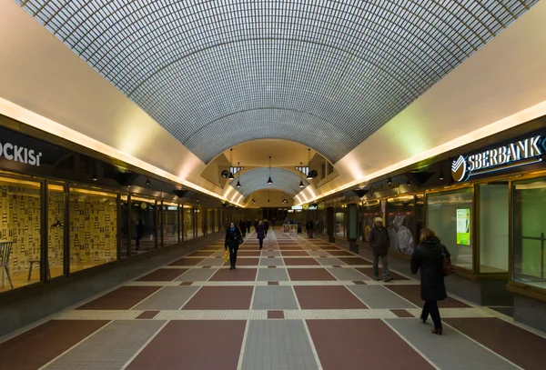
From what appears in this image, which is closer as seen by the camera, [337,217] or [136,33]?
[136,33]

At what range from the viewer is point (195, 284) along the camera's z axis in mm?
10148

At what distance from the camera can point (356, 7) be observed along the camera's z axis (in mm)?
8812

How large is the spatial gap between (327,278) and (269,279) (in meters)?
1.54

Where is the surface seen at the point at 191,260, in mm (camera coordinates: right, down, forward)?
(-3185, 2954, 15945)

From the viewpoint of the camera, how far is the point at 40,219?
6.96m

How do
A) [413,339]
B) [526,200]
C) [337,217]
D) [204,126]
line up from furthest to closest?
[337,217], [204,126], [526,200], [413,339]

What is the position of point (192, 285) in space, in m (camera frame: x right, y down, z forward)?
(-1.98, 2.46, 10.02)

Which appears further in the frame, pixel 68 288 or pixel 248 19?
pixel 248 19

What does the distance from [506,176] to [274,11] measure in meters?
6.14

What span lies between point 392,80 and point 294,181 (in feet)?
115

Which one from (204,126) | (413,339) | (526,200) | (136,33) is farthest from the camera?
(204,126)

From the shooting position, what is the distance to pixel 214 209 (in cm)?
2867

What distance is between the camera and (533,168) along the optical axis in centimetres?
620

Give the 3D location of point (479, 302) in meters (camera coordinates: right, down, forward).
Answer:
(3.91, 2.23, 7.74)

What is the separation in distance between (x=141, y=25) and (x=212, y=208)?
19758mm

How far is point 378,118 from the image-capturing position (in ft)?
42.3

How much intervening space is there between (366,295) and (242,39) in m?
6.96

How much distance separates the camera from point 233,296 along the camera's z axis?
27.9 feet

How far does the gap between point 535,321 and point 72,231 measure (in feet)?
27.5

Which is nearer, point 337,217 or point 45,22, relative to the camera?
point 45,22

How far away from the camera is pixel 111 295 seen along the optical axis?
8.83m

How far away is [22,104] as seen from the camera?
253 inches
